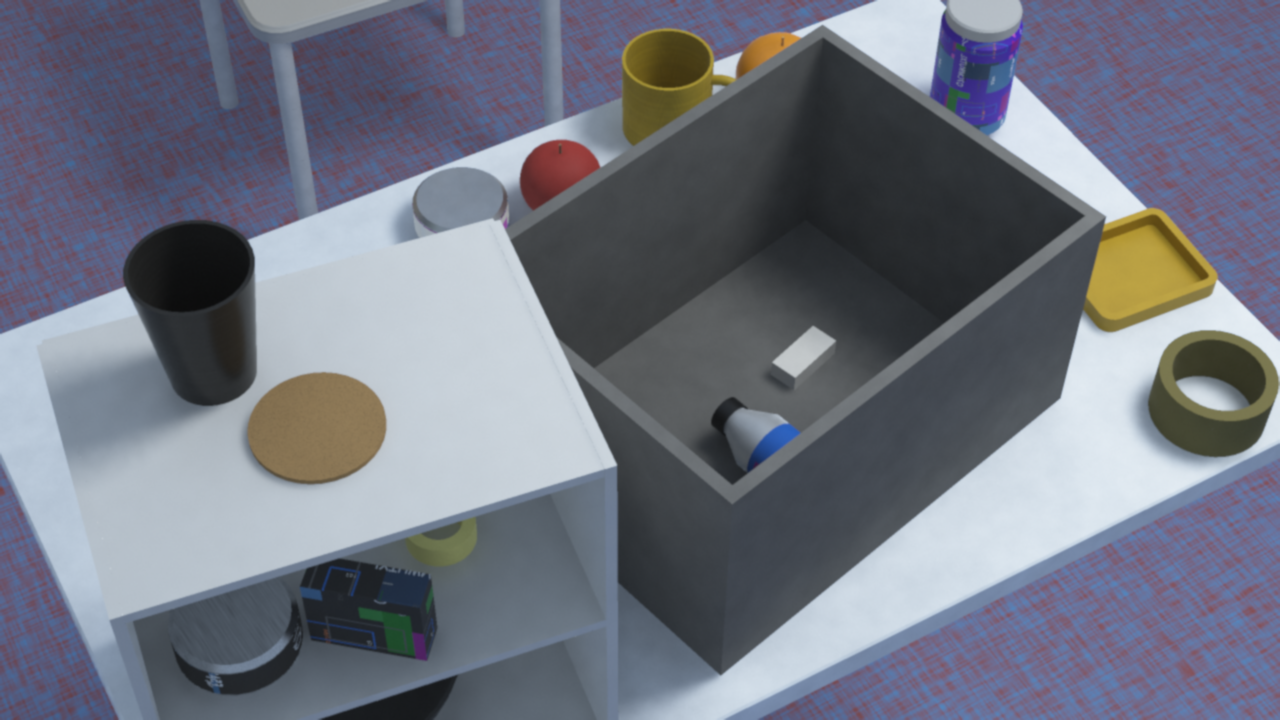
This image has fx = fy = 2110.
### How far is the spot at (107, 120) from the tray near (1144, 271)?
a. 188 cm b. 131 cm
a

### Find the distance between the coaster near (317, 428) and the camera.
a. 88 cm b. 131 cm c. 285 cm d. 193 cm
b

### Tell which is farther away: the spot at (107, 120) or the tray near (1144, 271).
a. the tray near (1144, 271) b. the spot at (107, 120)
b

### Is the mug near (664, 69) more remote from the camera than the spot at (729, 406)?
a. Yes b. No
a

